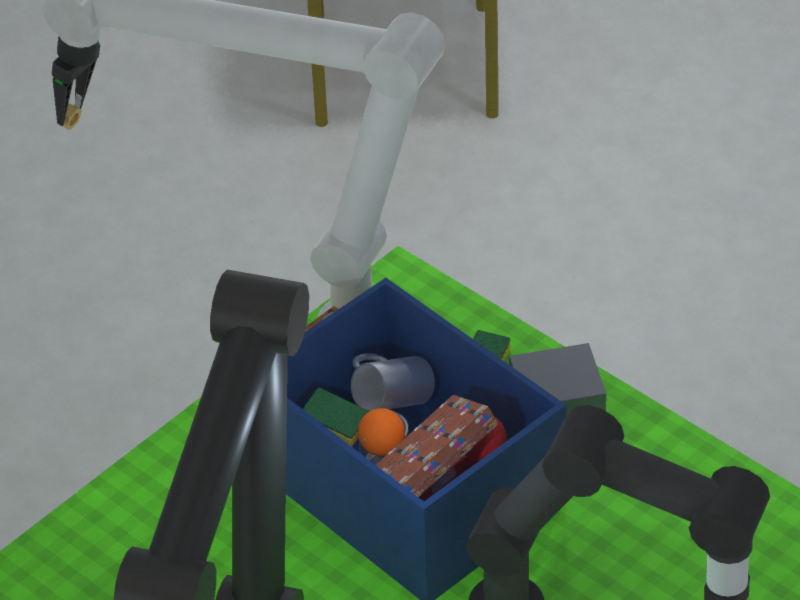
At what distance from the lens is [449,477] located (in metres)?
4.52

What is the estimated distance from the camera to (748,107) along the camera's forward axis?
21.377 ft

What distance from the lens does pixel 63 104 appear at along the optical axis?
4786mm

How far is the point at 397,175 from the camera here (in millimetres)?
6389

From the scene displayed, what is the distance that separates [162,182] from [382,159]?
1.91 meters

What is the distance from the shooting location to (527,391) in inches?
177.50

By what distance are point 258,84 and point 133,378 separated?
94.7 centimetres

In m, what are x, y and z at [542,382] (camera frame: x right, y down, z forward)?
(0.230, 0.133, 4.742)

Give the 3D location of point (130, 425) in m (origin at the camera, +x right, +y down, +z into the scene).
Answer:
(-0.539, 0.251, 5.874)

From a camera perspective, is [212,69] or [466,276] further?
[212,69]

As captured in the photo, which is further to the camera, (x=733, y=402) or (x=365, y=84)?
(x=365, y=84)

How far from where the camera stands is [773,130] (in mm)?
6458

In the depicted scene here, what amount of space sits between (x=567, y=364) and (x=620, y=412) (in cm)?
11.6

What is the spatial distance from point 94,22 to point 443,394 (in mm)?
811

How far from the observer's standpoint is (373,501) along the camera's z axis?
443.0 cm

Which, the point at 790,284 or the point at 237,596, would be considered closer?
the point at 237,596

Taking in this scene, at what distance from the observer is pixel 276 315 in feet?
13.02
